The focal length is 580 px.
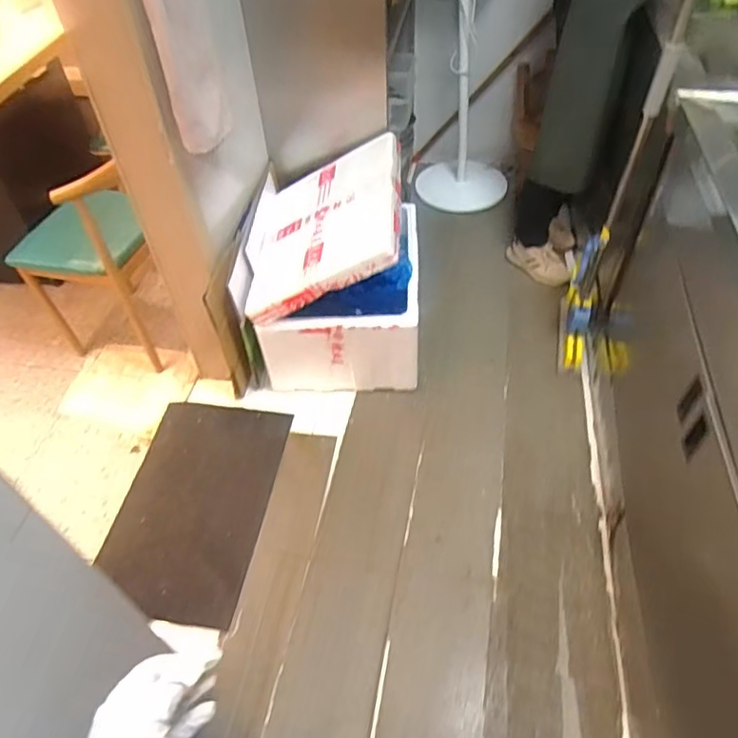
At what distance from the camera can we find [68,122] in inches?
74.90

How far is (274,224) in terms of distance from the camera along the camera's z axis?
1785mm

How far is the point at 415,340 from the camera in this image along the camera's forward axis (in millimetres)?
1620

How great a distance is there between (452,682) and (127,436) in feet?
3.677

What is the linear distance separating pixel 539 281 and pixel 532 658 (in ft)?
4.155

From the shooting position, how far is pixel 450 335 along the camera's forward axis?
75.09 inches

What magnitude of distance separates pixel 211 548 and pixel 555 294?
1384 mm

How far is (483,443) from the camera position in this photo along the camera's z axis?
1.623m

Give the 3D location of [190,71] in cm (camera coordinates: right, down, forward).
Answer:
(-35.5, -59.2, 115.2)

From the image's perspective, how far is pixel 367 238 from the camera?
1424 millimetres

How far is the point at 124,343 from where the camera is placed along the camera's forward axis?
194.0 centimetres

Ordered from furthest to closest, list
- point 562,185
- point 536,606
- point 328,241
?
1. point 562,185
2. point 328,241
3. point 536,606

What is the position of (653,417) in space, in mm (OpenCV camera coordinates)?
(663, 114, 1347)

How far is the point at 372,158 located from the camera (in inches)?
64.21

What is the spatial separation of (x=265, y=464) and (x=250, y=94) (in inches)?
40.61

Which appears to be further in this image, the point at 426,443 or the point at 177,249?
the point at 426,443

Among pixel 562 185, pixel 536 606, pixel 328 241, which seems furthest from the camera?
pixel 562 185

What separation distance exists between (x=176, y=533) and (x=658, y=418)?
3.948 feet

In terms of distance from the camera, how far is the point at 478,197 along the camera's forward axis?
2431mm

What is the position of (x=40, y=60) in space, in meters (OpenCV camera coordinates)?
(-0.993, -0.932, 1.749)

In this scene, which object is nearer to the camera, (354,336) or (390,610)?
(390,610)

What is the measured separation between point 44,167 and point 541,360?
5.661 ft

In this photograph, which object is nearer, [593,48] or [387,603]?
[387,603]
